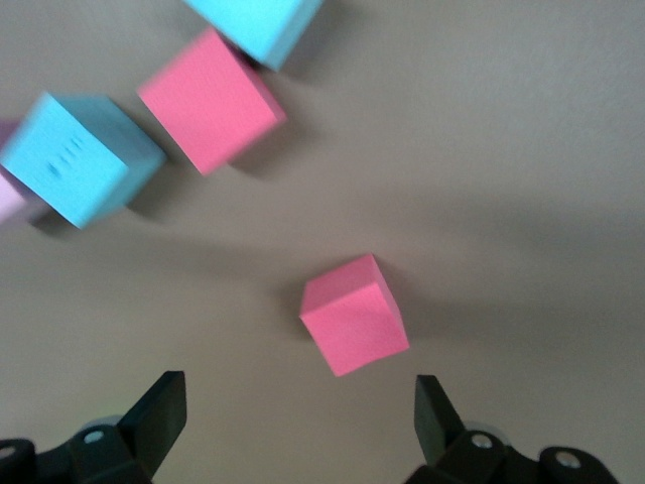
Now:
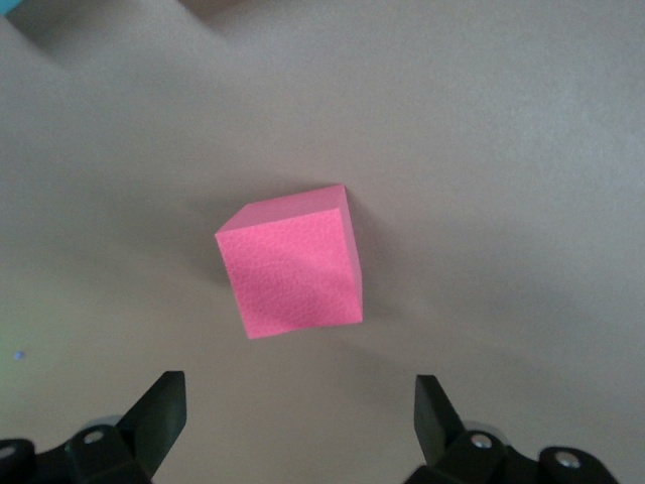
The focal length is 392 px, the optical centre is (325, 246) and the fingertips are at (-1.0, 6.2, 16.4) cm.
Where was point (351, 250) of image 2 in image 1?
[391, 305]
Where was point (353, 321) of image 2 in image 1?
[403, 349]
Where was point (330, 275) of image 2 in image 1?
[380, 324]
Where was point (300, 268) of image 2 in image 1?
[360, 324]
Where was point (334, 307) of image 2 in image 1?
[388, 343]
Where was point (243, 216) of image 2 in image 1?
[312, 296]
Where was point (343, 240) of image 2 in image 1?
[384, 300]
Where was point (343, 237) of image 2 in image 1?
[383, 299]
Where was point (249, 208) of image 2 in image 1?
[312, 286]
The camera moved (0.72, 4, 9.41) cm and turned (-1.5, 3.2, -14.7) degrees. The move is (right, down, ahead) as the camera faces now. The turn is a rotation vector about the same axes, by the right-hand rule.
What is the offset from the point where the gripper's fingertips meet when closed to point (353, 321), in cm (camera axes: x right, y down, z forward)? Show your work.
Match in image 1: (403, 349)
Lens distortion: small
Corrected for the turn = (403, 349) rotated by (1.5, -3.2, 14.7) degrees = (353, 351)
Parallax in y = 351 - 321 = 30 px
Pixels from centre = 351 - 246 = 105 px
Depth = (focal length · move down - pixels from centre · move ahead) / parallax = (392 · 4 - 105 · 9.41) / 30 = (1568 - 988.05) / 30 = 579.95 / 30 = 19.3 cm
Right of the camera = (x - centre x) · depth / focal length = (353 - 325) · 19.3 / 392 = 1.4 cm
Down from the camera = (y - centre y) · depth / focal length = (321 - 246) · 19.3 / 392 = 3.7 cm
Offset = (right, down, depth) - fingertips = (1.4, 3.7, 19.3) - (-1.0, 6.2, 16.4) = (2.4, -2.5, 2.9) cm
If I closed now, would that point be between the fingertips? no
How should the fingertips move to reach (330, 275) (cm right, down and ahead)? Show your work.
Match in image 1: (380, 324)
Lens distortion: small
Corrected for the turn = (380, 324) rotated by (1.5, -3.2, 14.7) degrees = (338, 322)
Parallax in y = 322 - 275 = 47 px
Pixels from centre = 322 - 246 = 76 px
Depth = (focal length · move down - pixels from centre · move ahead) / parallax = (392 · 4 - 76 · 9.41) / 47 = (1568 - 715.16) / 47 = 852.84 / 47 = 18.1 cm
Right of the camera = (x - centre x) · depth / focal length = (330 - 325) · 18.1 / 392 = 0.2 cm
Down from the camera = (y - centre y) · depth / focal length = (275 - 246) · 18.1 / 392 = 1.3 cm
Offset = (right, down, depth) - fingertips = (0.2, 1.3, 18.1) - (-1.0, 6.2, 16.4) = (1.2, -4.9, 1.7) cm
If I closed now, would that point be between the fingertips? no
